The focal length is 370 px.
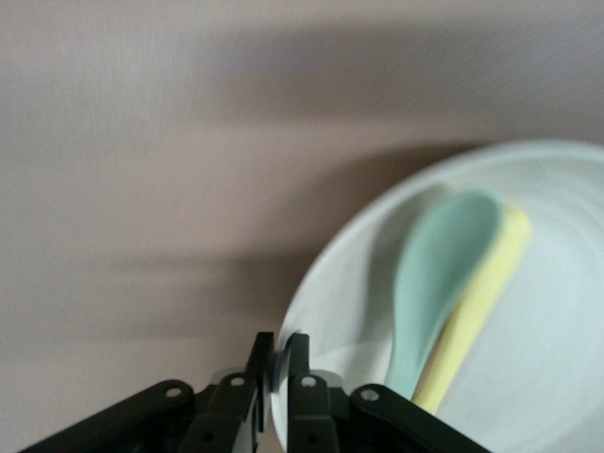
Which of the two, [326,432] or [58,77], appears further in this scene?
[58,77]

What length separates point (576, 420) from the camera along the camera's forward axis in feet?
0.652

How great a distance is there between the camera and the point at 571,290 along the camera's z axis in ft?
0.591

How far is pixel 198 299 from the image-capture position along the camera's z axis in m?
0.178

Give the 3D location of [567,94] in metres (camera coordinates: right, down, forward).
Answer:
(0.104, -0.054, 0.144)

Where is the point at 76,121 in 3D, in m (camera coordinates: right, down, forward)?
(-0.092, -0.044, 0.146)

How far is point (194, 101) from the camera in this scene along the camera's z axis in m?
0.143

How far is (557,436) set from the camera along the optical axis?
7.92 inches

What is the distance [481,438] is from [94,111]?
9.95 inches

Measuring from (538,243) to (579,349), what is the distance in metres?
0.069

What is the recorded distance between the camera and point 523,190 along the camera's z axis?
0.500ft

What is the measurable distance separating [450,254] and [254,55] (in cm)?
11.6

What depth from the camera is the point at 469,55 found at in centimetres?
14.0

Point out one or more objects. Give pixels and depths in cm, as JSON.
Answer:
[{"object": "fork", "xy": [477, 308], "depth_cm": 17.2}, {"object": "spoon", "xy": [439, 274], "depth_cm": 16.5}, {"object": "plate", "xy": [556, 330], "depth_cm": 18.8}]

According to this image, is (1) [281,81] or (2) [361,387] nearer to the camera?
(2) [361,387]

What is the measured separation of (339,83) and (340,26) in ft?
0.065

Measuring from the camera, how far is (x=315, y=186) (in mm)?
158

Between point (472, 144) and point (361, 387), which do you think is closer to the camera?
point (361, 387)
